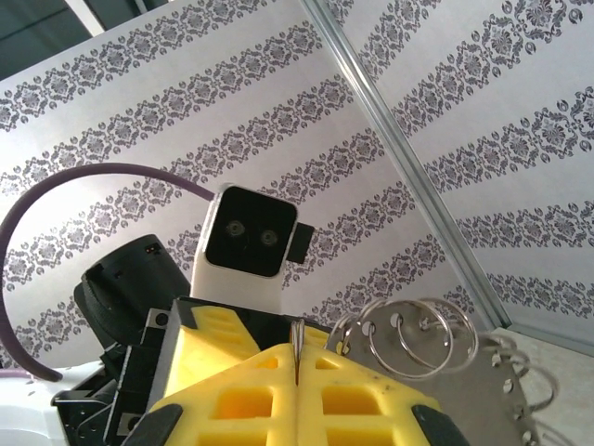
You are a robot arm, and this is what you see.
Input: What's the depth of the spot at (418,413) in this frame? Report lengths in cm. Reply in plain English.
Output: Approximately 6.1cm.
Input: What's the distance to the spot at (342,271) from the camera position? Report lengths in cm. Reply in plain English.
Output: That's 77.7cm.
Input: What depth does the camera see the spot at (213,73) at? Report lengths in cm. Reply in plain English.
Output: Estimated at 75.5cm.
